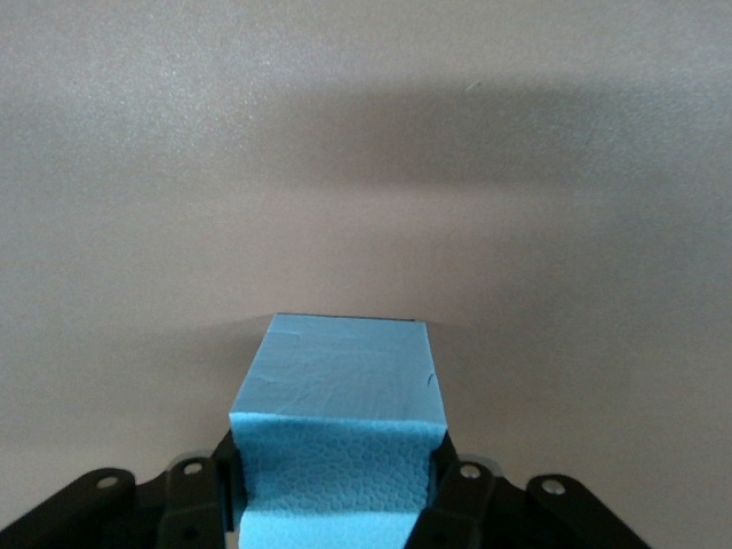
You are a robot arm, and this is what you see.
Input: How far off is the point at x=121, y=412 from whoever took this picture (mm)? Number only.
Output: 187
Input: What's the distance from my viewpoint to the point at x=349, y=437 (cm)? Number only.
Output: 12.7
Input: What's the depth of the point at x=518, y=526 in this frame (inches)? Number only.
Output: 4.1
